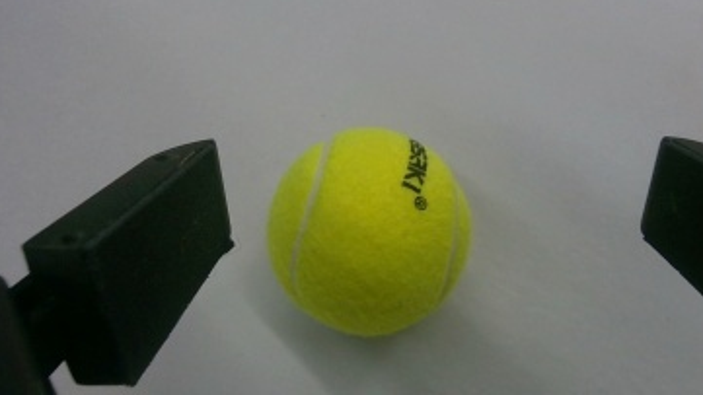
object width the ball = 2.4 inches
